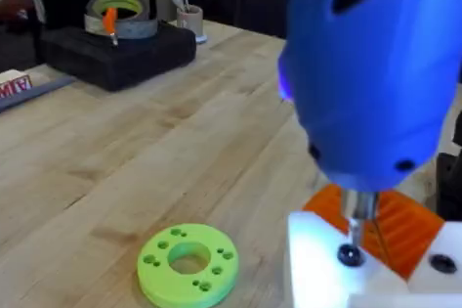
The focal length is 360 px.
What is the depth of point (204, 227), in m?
0.35
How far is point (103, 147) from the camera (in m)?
0.47
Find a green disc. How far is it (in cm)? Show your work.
Position in the image: (184, 292)
Endpoints: (137, 268), (237, 268)
Size in pixels = 237 − 137 = 100 px
Real size ≈ 8.6 cm
Distance from the camera = focal length × real size ÷ size in pixels = 360 × 8.6 ÷ 100 = 31.0 cm
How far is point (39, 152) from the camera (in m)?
0.44
